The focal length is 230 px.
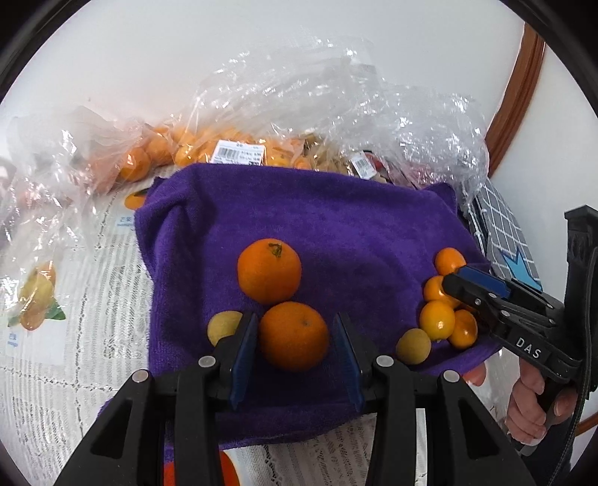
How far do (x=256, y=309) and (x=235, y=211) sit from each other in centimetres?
9.9

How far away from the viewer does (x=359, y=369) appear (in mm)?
73

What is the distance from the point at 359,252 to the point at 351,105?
21.8 cm

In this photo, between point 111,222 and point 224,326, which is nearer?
point 224,326

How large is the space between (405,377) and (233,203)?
19.3 centimetres

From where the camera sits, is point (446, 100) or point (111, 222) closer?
point (111, 222)

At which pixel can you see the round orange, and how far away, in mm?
(293, 335), 110 mm

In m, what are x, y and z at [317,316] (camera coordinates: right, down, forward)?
(0.012, 0.031, 0.124)

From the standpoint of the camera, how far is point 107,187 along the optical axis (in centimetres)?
15.8

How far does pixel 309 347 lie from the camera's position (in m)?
0.110

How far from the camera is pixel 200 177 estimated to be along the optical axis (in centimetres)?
18.6

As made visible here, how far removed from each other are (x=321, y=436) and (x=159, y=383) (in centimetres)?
10.2

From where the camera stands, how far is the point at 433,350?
159mm

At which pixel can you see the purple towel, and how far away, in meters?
(336, 224), 0.230 meters

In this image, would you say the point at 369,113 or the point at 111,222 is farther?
the point at 369,113

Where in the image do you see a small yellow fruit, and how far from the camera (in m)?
(224, 326), 0.120 m

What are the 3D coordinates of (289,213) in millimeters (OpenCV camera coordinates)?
(-7, -45, 221)

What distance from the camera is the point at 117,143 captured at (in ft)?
0.549

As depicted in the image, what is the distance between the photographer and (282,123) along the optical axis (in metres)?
0.257

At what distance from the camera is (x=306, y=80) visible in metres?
0.241
